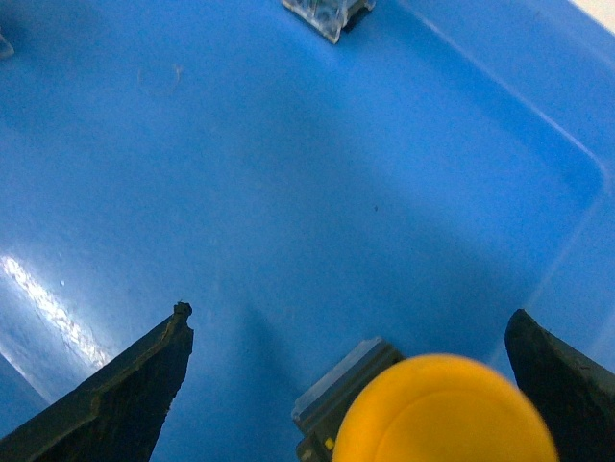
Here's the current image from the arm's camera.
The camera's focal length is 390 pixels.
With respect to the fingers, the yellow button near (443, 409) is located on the right.
